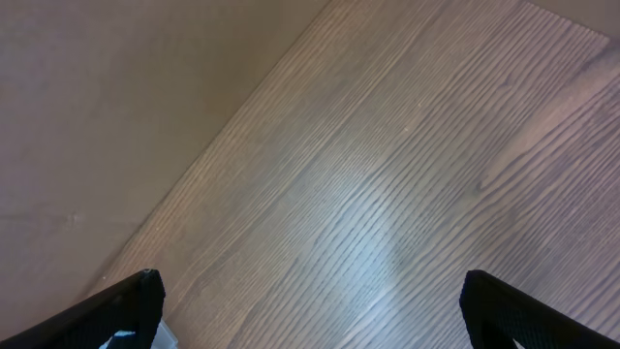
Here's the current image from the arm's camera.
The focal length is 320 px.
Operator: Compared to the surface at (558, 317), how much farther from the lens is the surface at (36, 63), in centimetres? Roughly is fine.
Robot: ~23 centimetres.
